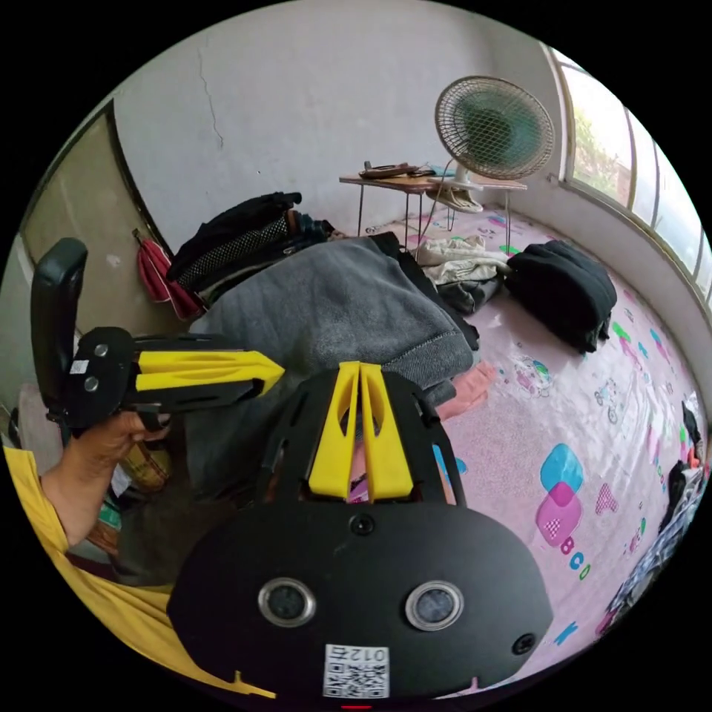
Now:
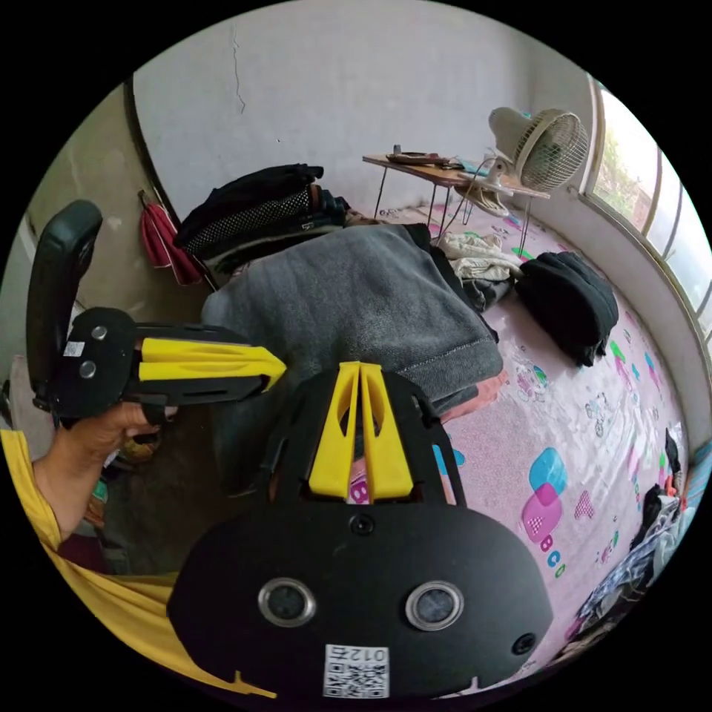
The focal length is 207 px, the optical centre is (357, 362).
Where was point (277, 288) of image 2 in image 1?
[247, 309]
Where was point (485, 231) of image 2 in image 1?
[469, 234]
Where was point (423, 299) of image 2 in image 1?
[383, 302]
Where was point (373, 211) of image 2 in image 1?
[356, 230]
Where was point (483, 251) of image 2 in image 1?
[466, 253]
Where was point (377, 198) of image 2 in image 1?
[358, 217]
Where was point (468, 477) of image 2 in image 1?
[472, 484]
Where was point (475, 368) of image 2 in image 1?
[435, 365]
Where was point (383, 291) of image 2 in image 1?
[341, 299]
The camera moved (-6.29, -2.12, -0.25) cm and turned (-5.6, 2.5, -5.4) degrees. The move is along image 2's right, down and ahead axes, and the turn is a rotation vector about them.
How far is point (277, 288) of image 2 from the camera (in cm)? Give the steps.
Same point in image 1: (247, 309)
Lens distortion: too large to triangulate
Estimated depth ≈ 29.2 cm
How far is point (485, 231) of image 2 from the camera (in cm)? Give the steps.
Same point in image 1: (469, 234)
Lens distortion: too large to triangulate
Estimated depth ≈ 123.7 cm
